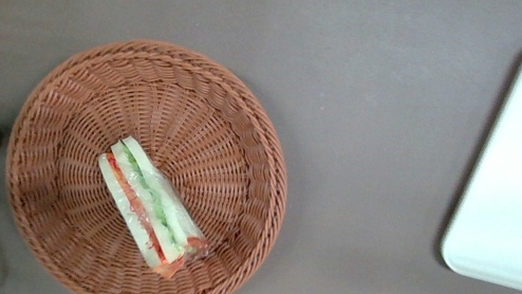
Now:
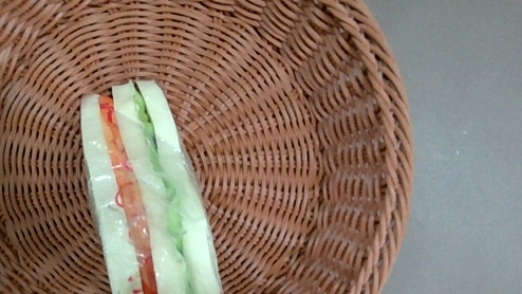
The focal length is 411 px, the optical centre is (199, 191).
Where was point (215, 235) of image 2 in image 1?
[195, 203]
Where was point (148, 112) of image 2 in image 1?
[133, 156]
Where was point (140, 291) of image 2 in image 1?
[152, 247]
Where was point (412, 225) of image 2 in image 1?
[309, 159]
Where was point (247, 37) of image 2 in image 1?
[173, 90]
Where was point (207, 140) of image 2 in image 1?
[172, 153]
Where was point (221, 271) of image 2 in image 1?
[206, 221]
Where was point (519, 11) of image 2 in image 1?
[328, 13]
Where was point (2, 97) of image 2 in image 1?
[57, 168]
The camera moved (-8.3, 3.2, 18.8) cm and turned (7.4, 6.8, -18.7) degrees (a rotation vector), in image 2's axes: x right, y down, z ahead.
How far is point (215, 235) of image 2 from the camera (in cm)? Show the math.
In image 1: (195, 203)
Lens distortion: small
Without the rotation = (195, 203) rotated by (-7.4, -6.8, 18.7) degrees = (134, 246)
Shift in x = 134 − 215 = -81 px
Pixels from centre = 134 − 199 = -65 px
Depth = (focal length × move right − pixels from centre × move ahead) / shift = (411 × (-8.3) − (-65) × 18.8) / (-81) = (-3411.3 − (-1222)) / (-81) = -2189.3 / (-81) = 27.0 cm
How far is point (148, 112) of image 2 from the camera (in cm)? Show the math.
In image 1: (133, 156)
Lens distortion: small
Without the rotation = (133, 156) rotated by (-7.4, -6.8, 18.7) degrees = (90, 180)
Shift in y = 180 − 112 = 68 px
Pixels from centre = 180 − 191 = -11 px
Depth = (focal length × move down − pixels from centre × move ahead) / shift = (411 × 3.2 − (-11) × 18.8) / 68 = (1315.2 − (-206.8)) / 68 = 1522 / 68 = 22.4 cm
